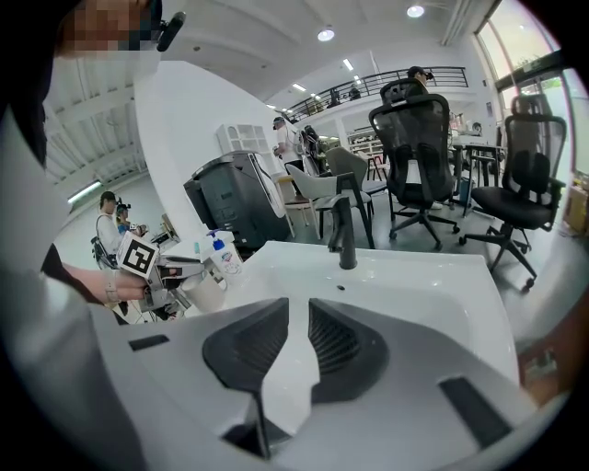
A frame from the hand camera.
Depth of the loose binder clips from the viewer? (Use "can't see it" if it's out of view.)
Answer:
can't see it
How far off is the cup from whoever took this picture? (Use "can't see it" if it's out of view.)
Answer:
11.9 in
